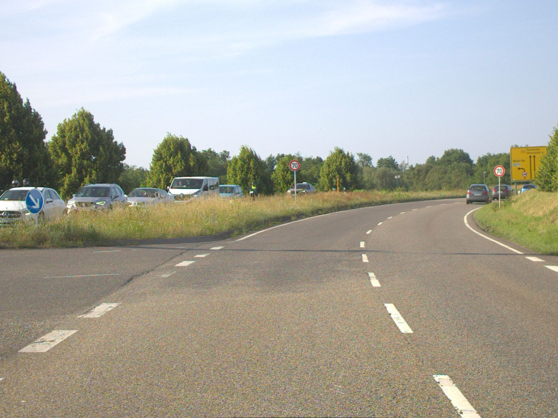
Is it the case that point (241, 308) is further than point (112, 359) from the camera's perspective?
Yes

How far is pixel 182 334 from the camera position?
12216 millimetres

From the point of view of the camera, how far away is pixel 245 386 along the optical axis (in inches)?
362

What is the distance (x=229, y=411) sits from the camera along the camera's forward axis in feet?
26.6

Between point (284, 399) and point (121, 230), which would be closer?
point (284, 399)

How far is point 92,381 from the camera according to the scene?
9.25m

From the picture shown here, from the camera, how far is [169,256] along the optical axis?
83.1 feet

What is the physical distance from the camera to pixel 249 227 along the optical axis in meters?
39.0

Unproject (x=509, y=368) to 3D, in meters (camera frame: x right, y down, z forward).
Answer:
(1.96, 1.35, 10.16)

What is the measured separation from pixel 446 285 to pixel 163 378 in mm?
9922

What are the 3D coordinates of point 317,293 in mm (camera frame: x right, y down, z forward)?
(545, 1200, 16974)

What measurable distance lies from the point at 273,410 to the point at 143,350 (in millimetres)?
3134

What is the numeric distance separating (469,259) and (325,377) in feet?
53.4

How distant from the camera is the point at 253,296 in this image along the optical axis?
16325 millimetres

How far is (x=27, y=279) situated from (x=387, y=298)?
6093 mm

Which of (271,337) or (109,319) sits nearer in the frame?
(271,337)

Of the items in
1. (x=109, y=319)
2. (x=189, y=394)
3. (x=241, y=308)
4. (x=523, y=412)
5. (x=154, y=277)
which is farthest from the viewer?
(x=154, y=277)

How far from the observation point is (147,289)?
1758 cm

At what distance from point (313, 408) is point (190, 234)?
76.8ft

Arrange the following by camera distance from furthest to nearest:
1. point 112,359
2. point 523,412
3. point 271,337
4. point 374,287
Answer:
point 374,287
point 271,337
point 112,359
point 523,412

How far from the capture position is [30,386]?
9.10 meters

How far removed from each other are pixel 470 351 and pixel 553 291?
7.37 meters

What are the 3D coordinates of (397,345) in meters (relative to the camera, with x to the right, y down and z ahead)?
(1.13, 1.29, 11.44)
